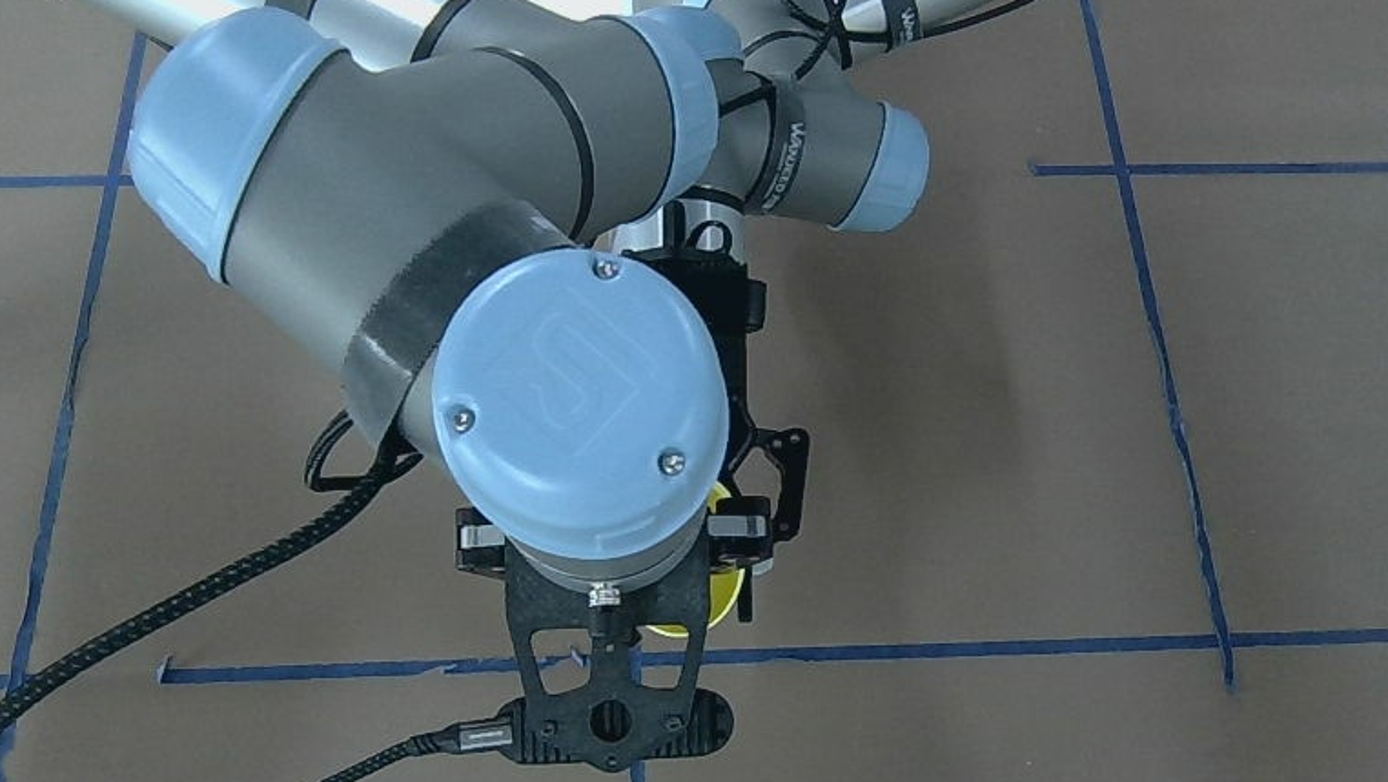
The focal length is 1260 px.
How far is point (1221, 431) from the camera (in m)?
0.926
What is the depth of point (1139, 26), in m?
1.082
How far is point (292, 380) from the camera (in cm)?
91.1
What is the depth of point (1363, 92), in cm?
106.9
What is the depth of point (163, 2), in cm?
49.5
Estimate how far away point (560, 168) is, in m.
0.412
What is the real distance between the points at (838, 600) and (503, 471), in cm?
56.6
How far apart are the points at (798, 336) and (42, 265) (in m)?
0.567
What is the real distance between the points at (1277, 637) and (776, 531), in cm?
40.6
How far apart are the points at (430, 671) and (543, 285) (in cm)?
54.9
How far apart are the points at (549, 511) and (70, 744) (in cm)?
62.3
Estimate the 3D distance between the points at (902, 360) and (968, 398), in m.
0.056
